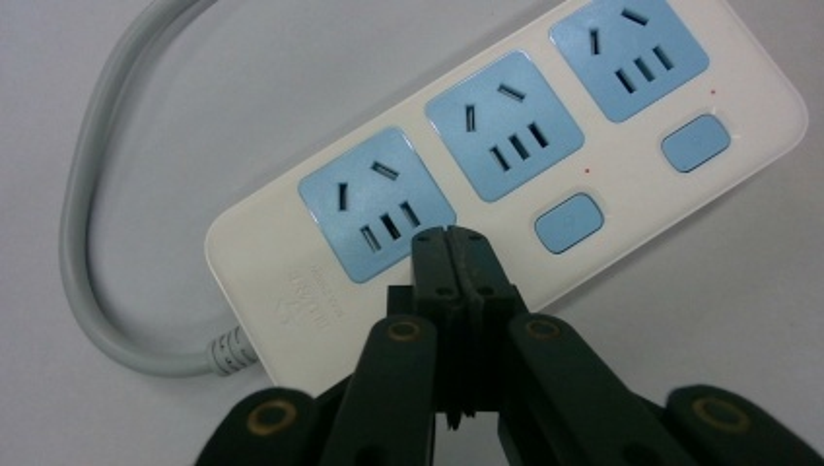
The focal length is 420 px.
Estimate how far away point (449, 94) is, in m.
0.12
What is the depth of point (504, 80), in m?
0.12
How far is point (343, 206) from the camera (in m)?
0.12
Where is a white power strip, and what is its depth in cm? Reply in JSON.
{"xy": [618, 111], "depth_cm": 11.7}
